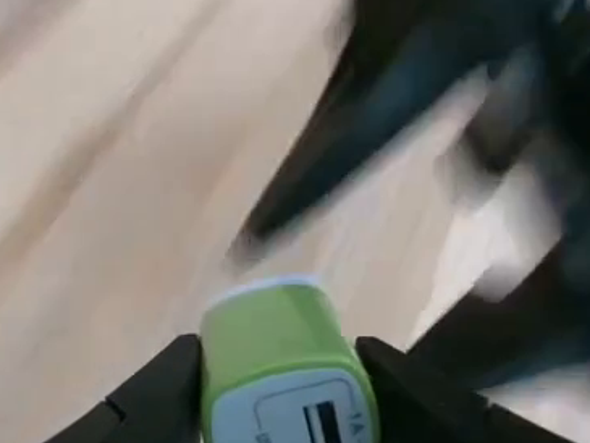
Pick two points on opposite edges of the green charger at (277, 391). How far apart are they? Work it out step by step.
True size ≈ 2.7 cm
Opposite edges: (200, 411), (365, 370)
Apparent size = √((365 - 200)² + (411 - 370)²) = 170 px
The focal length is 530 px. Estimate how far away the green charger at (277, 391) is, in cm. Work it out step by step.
Distance from the camera = focal length · true size / apparent size = 530 · 2.7 / 170 = 8.4 cm
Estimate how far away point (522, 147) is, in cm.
14.2
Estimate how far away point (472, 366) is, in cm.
13.7
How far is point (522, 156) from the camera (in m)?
0.143
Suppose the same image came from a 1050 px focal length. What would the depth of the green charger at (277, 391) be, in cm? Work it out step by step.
Distance from the camera = focal length · true size / apparent size = 1050 · 2.7 / 170 = 16.7 cm
